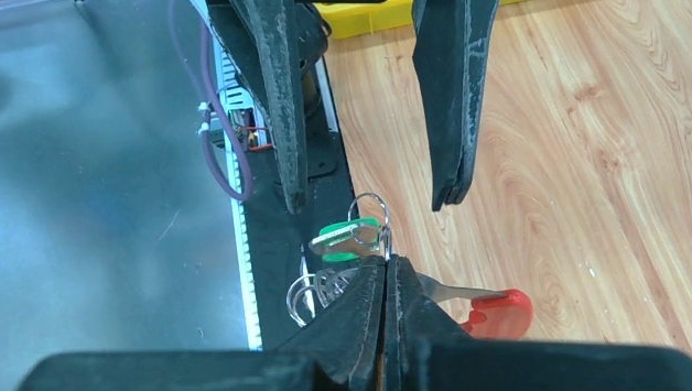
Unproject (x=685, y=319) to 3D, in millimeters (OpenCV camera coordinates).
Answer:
(321, 117, 413)

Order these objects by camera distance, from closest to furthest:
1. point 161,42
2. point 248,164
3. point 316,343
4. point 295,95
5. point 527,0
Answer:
1. point 316,343
2. point 295,95
3. point 248,164
4. point 527,0
5. point 161,42

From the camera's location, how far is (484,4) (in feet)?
0.364

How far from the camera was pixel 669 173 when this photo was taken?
470mm

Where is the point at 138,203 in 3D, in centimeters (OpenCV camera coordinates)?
(-22.6, 0.9, 53.8)

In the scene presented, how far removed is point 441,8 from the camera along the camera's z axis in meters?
0.123

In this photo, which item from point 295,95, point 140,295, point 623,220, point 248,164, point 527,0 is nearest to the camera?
point 295,95

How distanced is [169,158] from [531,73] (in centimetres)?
42.8

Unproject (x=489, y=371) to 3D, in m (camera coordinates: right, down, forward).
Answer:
(0.010, 0.012, 0.032)

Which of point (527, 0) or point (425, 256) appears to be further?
point (527, 0)

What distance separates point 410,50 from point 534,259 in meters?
0.288

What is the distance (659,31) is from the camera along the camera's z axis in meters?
0.538

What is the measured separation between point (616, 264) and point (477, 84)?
0.415 meters

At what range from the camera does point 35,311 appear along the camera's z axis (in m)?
0.505

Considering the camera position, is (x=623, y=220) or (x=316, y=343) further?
(x=623, y=220)

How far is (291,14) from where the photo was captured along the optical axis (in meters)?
0.108

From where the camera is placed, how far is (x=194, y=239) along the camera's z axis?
51.1 centimetres

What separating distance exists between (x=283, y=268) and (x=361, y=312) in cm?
39.7

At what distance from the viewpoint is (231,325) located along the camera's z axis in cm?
47.0

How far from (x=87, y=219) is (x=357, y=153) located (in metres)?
0.304

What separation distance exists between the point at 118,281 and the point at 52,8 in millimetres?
411

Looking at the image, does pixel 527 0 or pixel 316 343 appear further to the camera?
pixel 527 0

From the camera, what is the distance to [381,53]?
57.8 cm
